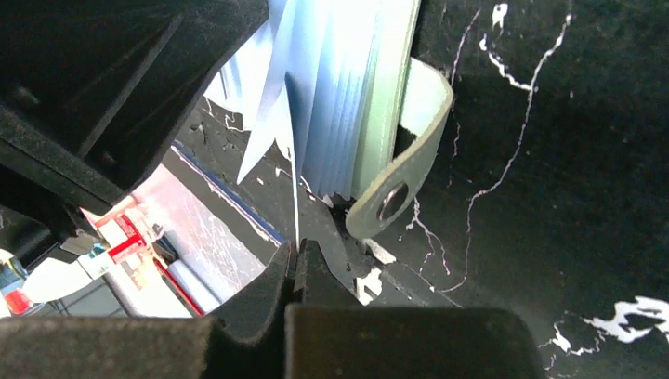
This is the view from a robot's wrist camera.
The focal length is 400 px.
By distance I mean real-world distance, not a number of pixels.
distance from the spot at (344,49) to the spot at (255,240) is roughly 20 cm
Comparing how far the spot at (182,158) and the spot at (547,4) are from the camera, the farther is the spot at (182,158).
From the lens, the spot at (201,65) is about 13 cm away.
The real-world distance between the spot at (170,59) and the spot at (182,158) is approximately 22 cm.
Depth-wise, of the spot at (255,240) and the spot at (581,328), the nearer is the spot at (581,328).
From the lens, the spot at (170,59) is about 12 cm away.
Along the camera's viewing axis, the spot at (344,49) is 12 cm out.
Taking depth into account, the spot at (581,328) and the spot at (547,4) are 9 cm apart.
